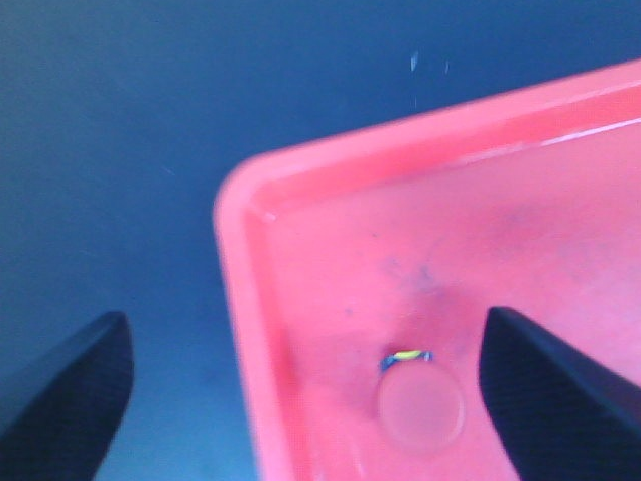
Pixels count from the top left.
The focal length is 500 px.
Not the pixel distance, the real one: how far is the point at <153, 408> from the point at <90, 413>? I'd say 253 millimetres.
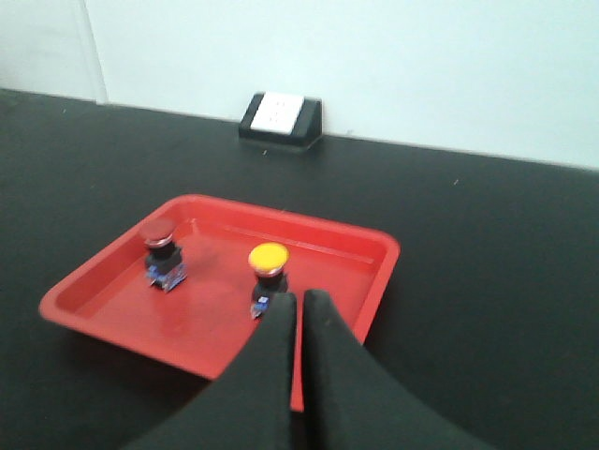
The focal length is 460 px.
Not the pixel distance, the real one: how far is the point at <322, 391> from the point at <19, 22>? I'd say 1350 millimetres.
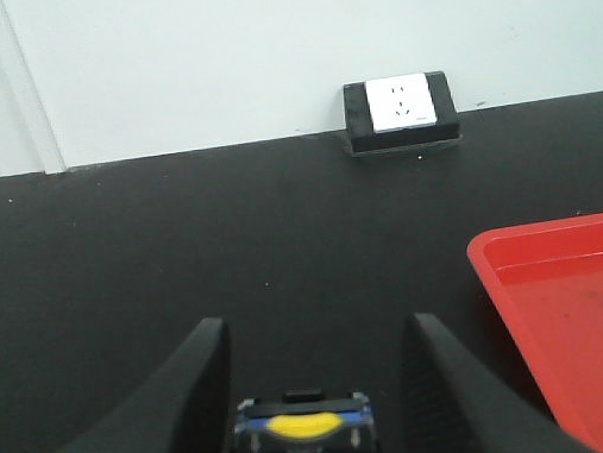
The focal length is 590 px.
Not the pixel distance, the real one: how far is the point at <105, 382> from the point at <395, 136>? I'd say 478 millimetres.
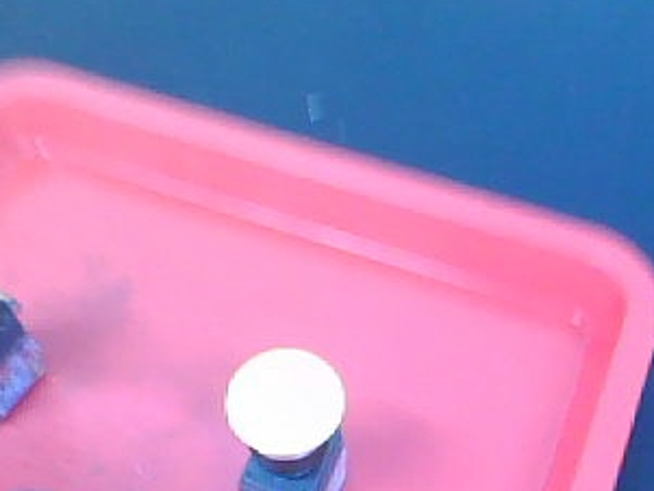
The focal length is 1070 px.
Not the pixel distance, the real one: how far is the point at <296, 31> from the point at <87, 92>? I'd say 129 millimetres.
